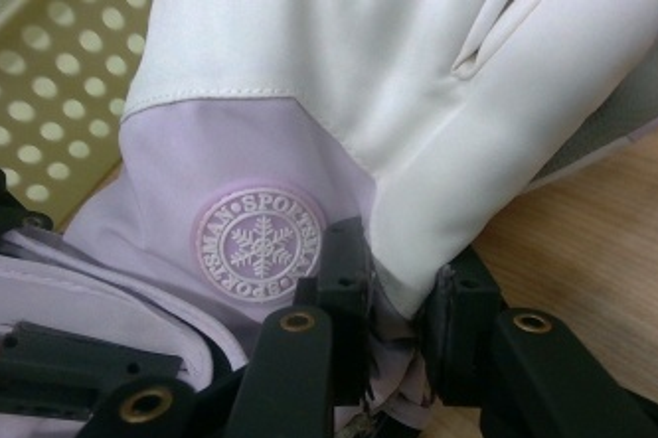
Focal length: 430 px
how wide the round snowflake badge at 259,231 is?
about 2.4 cm
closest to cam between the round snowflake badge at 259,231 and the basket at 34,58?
the round snowflake badge
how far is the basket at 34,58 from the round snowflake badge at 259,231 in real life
about 17.3 cm
